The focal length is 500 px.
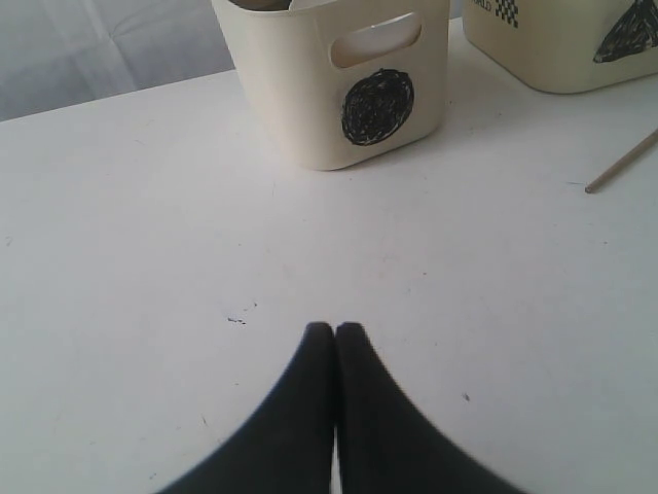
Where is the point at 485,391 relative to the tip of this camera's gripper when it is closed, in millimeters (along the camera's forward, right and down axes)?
(151, 82, 57)

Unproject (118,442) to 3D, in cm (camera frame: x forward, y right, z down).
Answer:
(28.3, -11.6, 12.1)

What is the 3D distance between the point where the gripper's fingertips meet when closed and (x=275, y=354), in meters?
0.203

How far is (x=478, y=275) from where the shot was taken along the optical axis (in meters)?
0.339

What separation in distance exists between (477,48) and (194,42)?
391mm

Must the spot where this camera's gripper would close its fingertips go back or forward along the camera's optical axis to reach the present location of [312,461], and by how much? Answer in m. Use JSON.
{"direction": "back", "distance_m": 0.054}

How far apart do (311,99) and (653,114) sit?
30.3 cm

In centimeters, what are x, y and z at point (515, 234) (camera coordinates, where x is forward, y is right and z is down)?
(36.4, 13.5, 0.7)

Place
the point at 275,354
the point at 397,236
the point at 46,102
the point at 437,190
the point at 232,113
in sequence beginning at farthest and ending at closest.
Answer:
1. the point at 46,102
2. the point at 232,113
3. the point at 437,190
4. the point at 397,236
5. the point at 275,354

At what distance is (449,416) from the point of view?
26.3cm

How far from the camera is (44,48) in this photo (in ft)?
2.328

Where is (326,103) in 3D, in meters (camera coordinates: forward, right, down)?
(0.411, -0.001, -0.098)

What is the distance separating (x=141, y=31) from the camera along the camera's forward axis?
0.711m

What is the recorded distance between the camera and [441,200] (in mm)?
410

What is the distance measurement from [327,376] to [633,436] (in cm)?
21.9

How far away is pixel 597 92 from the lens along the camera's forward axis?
1.615ft

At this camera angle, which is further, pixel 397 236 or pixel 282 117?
pixel 282 117

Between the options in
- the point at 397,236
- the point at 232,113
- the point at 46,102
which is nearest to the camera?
the point at 397,236

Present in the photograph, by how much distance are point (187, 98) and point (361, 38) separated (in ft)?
1.137

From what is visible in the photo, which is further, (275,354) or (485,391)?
(275,354)

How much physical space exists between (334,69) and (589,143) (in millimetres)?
227

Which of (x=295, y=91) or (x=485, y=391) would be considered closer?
(x=485, y=391)

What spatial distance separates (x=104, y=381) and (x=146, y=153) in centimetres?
30.1

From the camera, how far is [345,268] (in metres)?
0.366

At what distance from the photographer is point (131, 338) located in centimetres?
34.7

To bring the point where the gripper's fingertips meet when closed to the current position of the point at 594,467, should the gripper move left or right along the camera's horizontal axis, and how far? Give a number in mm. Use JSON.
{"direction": "right", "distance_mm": 119}

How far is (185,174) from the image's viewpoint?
0.510 metres
